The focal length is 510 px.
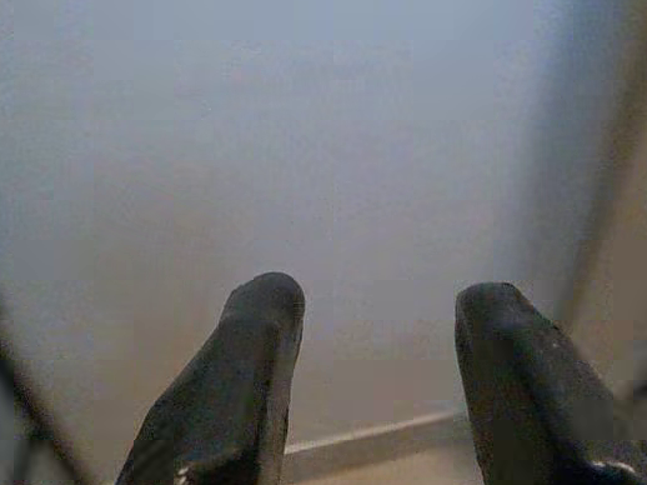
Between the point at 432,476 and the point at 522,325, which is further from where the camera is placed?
the point at 432,476

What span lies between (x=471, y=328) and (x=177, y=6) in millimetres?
424

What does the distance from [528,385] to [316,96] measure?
1.505ft

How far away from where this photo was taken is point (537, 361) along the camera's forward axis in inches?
2.66

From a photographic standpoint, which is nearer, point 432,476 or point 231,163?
point 231,163

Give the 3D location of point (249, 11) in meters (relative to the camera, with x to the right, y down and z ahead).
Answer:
(-0.063, -0.195, 0.441)

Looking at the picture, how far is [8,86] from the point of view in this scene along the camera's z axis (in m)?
0.441

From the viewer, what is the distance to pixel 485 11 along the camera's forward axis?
479 mm

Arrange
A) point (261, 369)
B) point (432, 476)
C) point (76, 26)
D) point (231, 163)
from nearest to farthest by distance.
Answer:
1. point (261, 369)
2. point (76, 26)
3. point (231, 163)
4. point (432, 476)

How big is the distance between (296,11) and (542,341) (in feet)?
1.427

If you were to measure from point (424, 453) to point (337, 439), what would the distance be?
172 millimetres

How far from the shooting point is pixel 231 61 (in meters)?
0.462

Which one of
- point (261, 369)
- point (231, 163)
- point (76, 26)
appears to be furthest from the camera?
point (231, 163)

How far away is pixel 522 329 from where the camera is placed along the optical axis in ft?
0.247

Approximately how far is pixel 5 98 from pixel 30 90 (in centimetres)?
2.2

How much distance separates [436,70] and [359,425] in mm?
557

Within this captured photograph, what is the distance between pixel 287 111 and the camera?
497 millimetres

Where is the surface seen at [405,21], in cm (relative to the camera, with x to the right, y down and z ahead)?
(7.5, -20.0, 47.0)

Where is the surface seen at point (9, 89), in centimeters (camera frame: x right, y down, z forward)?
(-26.5, -12.9, 44.2)

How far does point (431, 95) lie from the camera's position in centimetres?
51.7

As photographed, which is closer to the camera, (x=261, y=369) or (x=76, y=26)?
(x=261, y=369)

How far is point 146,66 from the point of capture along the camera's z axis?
0.452m

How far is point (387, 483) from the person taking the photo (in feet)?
2.766
